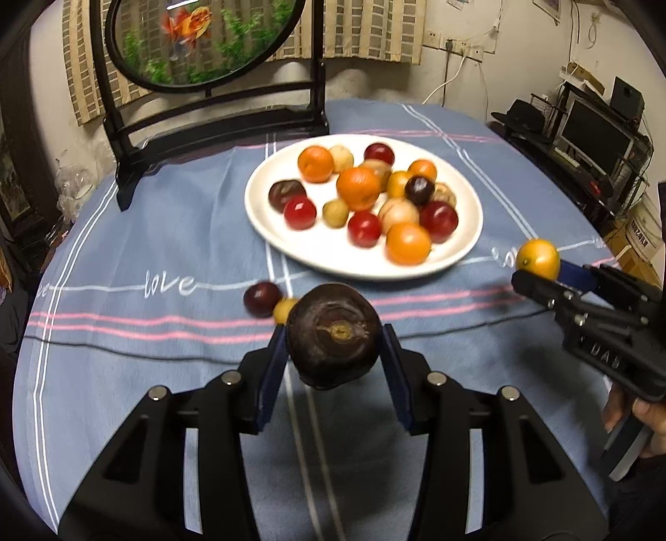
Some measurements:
1. Give the depth of point (225, 148) relative to the camera. In mm, please.
378mm
2. Give the depth of point (470, 125) relative to the camera. In mm, please.
461mm
3. Give the depth of point (398, 380) relative to the camera. In mm, please.
81mm
4. Give the depth of point (424, 313) relative to the camera. In mm, please.
198mm
5. Give the depth of point (494, 209) relative to the camera. In mm, please.
281mm
6. Give the depth of point (452, 105) relative to the camera. In mm, please.
950mm
